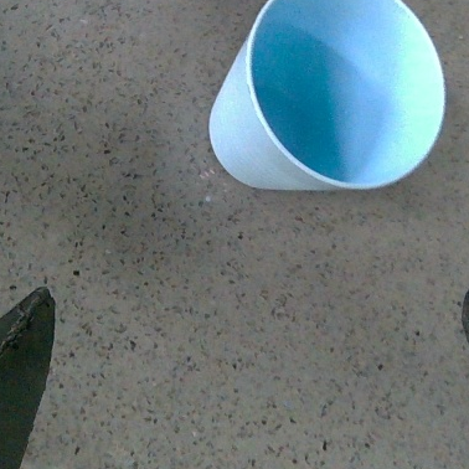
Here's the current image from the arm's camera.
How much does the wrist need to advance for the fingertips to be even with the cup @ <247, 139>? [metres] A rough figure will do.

About 0.09 m.

